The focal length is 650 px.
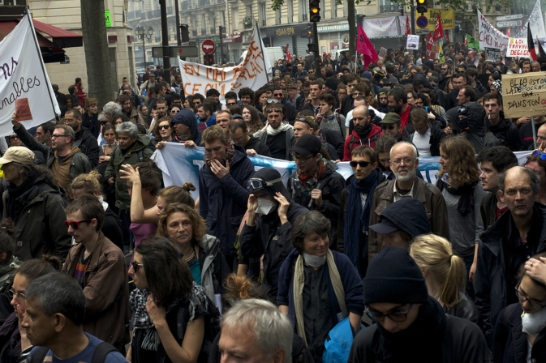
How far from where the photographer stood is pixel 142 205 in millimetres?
5228

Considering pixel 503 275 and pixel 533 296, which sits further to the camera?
pixel 503 275

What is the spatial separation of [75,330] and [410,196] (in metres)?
2.68

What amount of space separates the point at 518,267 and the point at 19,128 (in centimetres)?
630

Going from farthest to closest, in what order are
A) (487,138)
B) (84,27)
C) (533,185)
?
(84,27)
(487,138)
(533,185)

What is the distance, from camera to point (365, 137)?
7505mm

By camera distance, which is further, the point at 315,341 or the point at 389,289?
the point at 315,341

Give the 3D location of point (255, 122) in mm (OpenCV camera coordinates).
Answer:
(-241, -795, 8759)

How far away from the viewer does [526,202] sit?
3.74 metres

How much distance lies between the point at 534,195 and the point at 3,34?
14.1 metres

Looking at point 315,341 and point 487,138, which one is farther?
point 487,138

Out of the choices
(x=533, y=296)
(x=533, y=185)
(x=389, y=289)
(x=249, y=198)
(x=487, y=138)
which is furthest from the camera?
(x=487, y=138)

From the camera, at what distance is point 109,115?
906 centimetres

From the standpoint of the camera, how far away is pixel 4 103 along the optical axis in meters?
8.06

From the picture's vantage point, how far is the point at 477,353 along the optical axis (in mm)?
2415

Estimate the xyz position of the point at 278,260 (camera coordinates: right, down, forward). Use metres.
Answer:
(0.04, 0.53, 4.36)

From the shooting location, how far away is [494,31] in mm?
19519

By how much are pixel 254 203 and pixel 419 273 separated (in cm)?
245

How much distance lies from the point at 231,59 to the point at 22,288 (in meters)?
66.7

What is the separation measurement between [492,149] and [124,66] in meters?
35.5

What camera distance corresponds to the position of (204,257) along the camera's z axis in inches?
167

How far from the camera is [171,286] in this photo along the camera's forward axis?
3.38 m

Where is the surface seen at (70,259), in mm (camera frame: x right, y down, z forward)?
(-1341, 519, 4350)
